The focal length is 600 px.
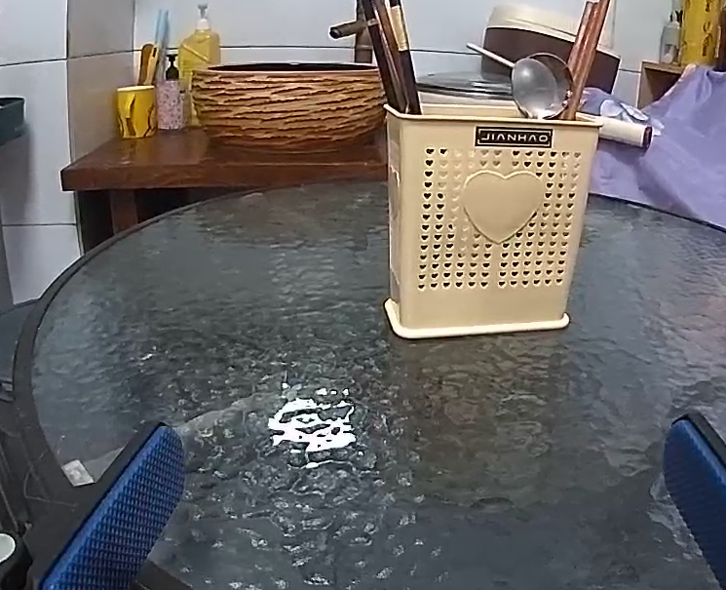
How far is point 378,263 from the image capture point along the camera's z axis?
567 mm

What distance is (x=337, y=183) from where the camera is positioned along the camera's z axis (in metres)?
0.844

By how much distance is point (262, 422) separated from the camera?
0.335 meters

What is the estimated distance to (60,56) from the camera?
89.3 cm

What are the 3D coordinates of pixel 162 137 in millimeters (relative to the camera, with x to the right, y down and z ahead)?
(-423, -317, 1165)

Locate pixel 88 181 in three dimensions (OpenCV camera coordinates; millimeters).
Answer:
(-474, -183, 934)

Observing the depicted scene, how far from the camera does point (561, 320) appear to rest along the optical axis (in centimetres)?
44.2

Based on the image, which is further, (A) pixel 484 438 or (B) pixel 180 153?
(B) pixel 180 153

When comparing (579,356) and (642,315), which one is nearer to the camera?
(579,356)

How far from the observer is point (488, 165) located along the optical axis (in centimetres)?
37.6

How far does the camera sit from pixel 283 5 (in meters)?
1.262

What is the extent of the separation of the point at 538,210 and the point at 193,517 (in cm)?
29.2

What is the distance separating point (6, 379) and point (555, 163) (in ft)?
2.738

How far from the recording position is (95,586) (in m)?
0.079

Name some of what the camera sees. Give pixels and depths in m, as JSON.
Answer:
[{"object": "basin", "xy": [286, 101], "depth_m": 0.941}, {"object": "table", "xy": [328, 471], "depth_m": 0.299}, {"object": "holder", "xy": [489, 222], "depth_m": 0.394}, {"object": "ladle", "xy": [540, 80], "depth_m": 0.400}, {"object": "sideboard", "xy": [194, 165], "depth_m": 0.943}]

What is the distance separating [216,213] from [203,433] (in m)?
0.427

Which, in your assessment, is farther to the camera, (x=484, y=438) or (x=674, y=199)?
(x=674, y=199)

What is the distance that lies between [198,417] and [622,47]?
1455 millimetres
